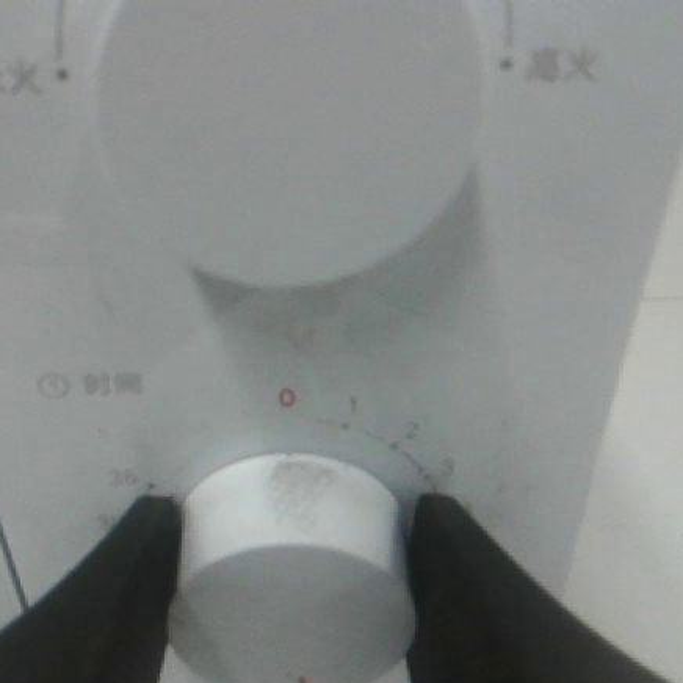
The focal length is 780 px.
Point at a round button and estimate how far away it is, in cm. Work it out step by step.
Position in the image: (285, 140)
Endpoints: (101, 143), (472, 143)
Apparent size = 472 − 101 = 371 px
True size ≈ 3.6 cm
Depth = focal length × true size / apparent size = 780 × 3.6 / 371 = 7.6 cm
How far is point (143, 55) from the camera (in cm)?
7.1
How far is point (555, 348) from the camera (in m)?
0.11
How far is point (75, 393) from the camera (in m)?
0.11
